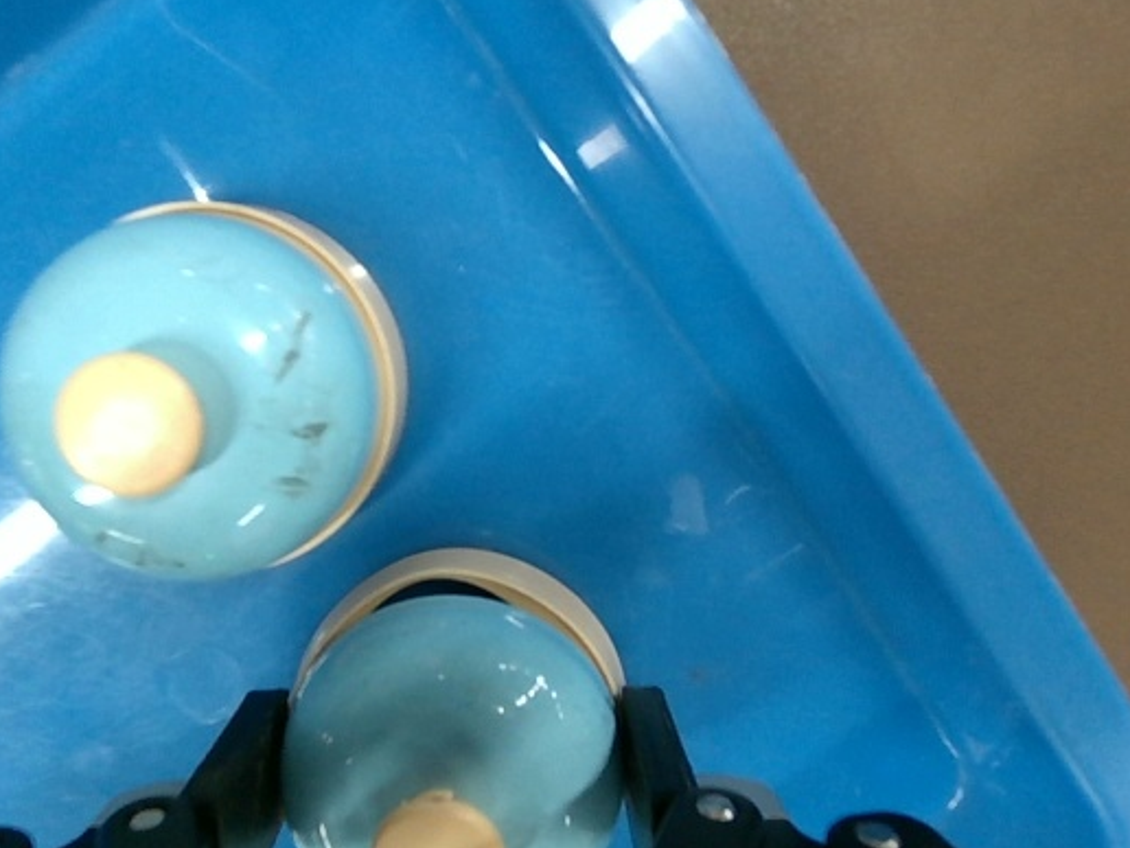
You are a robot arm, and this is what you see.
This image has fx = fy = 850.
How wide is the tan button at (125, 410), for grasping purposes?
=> 2 cm
